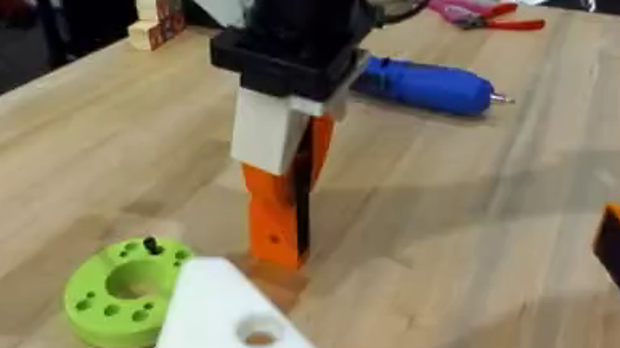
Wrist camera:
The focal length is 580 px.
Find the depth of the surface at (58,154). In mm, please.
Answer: 557 millimeters
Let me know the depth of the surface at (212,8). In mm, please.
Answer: 311 millimeters
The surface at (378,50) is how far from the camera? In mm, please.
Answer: 761 millimeters
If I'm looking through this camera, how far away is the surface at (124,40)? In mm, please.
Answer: 803 millimeters
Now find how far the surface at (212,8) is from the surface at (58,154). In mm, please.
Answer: 315 millimeters
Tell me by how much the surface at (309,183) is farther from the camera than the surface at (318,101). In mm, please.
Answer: 96 millimeters
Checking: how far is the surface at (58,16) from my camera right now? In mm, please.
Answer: 2532 millimeters
